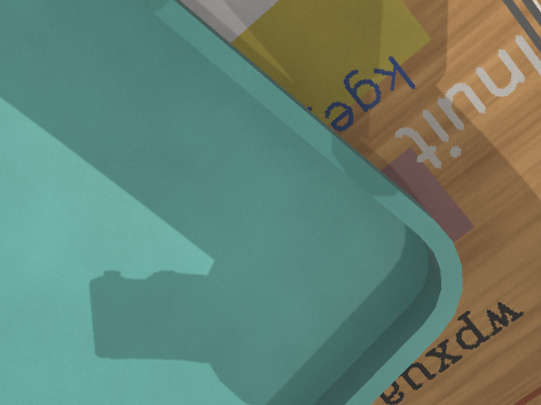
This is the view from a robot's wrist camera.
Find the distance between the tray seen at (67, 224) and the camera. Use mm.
183
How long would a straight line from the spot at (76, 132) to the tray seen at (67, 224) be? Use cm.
2.7
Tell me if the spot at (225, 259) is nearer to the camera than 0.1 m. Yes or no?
No.
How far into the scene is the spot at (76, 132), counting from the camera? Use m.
0.177
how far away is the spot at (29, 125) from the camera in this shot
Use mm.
177
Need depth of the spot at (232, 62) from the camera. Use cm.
15.7
